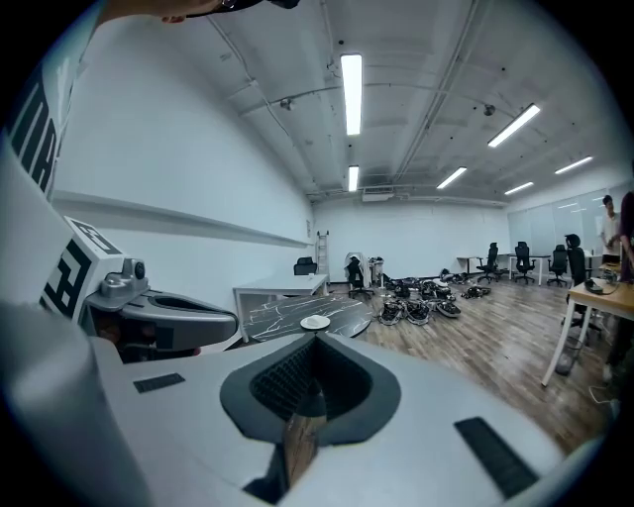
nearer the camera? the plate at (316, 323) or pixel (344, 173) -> plate at (316, 323)
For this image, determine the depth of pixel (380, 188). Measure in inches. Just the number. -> 167
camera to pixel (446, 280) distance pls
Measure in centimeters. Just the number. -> 363
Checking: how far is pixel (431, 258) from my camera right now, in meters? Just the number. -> 4.36
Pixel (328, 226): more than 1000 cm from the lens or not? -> no
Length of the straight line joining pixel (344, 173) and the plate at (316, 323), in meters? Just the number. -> 3.97
